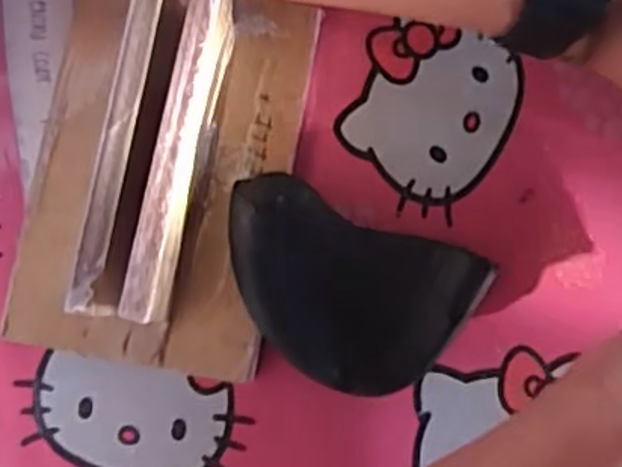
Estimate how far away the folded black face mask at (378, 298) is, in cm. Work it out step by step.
Endpoints: (230, 195), (481, 302)
Real span ≈ 10.8 cm
Span in pixels = √((481 - 230)² + (302 - 195)²) = 273 px
Focal length ≈ 850 px
Distance from the camera = focal length · real span / span in pixels = 850 · 10.8 / 273 = 33.6 cm
